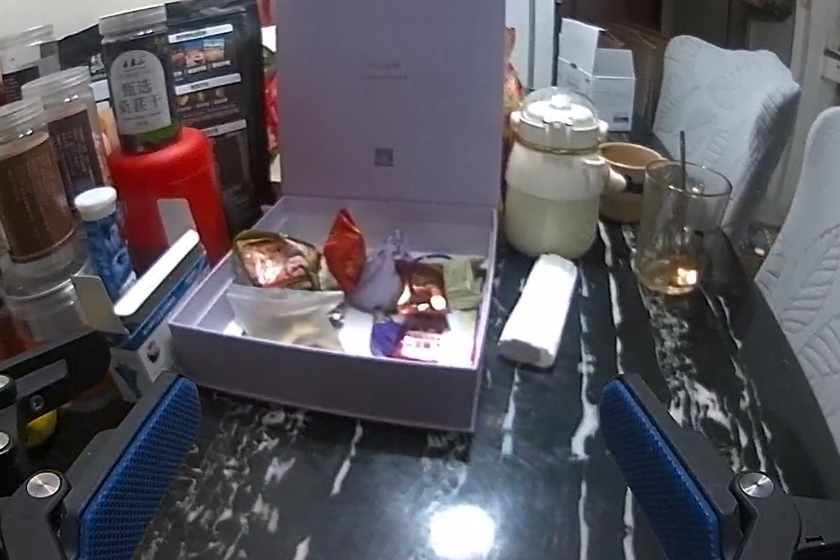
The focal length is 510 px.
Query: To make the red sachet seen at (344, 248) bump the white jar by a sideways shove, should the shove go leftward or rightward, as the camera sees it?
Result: rightward
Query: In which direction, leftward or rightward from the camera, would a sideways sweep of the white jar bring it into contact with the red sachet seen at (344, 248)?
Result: leftward
